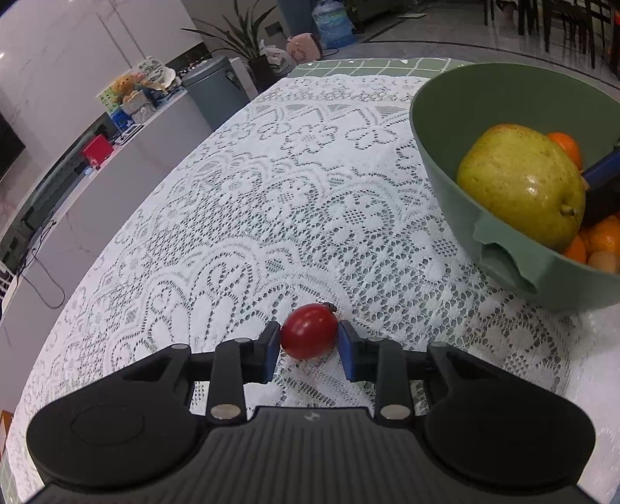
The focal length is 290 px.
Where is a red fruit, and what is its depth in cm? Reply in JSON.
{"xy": [309, 331], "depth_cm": 14.3}
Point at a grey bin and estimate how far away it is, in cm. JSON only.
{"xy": [212, 84], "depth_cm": 109.6}
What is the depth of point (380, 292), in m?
0.177
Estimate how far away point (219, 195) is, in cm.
29.6
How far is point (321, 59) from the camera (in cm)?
169.2
